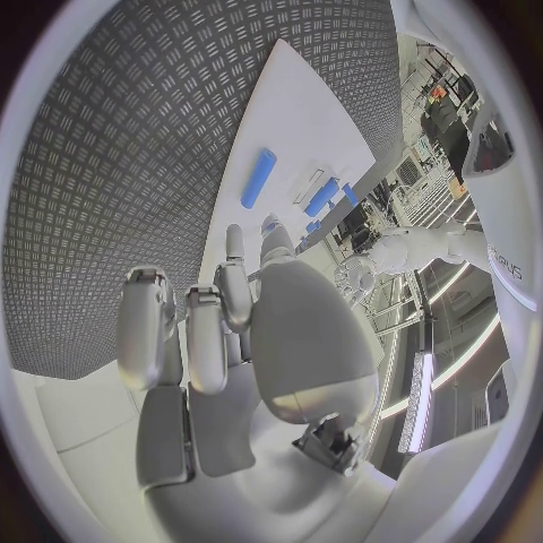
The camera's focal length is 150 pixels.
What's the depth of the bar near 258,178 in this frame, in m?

roughly 0.123 m

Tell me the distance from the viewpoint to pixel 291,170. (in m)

roughly 0.165 m

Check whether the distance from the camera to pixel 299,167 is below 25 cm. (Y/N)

Y

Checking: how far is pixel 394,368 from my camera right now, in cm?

roughly 149.3 cm

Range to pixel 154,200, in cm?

roughly 9.5 cm

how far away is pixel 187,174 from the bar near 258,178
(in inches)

roughly 2.3 in

